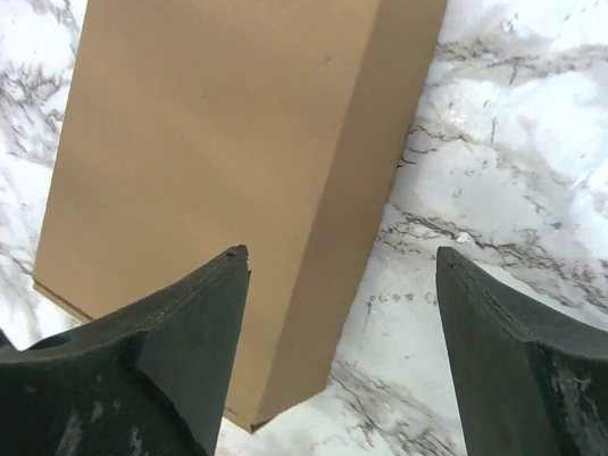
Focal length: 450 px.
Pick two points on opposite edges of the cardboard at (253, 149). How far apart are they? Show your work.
Real size ≈ 19.5 cm
Opposite edges: (70, 97), (389, 188)
Apparent size = √((389 − 70)² + (188 − 97)²) = 332 px
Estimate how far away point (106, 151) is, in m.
0.25
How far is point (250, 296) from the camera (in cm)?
21.0
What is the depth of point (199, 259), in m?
0.22
